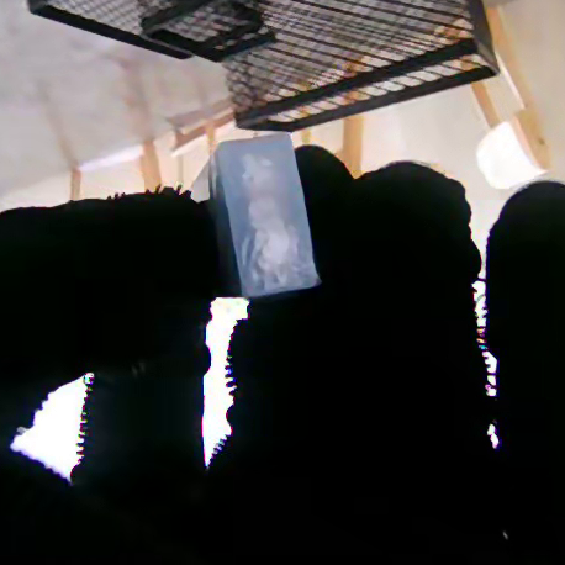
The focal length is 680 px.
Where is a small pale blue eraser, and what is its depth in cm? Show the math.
Position in the image: (254, 180)
Edges: (245, 139), (274, 293)
Apparent size = sqrt((274 - 245)^2 + (293 - 139)^2) = 157 px
Real size: about 2.2 cm
Depth = focal length * real size / apparent size = 680 * 2.2 / 157 = 9.5 cm
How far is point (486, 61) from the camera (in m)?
0.26
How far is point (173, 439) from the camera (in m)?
0.11
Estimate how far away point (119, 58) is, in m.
0.46
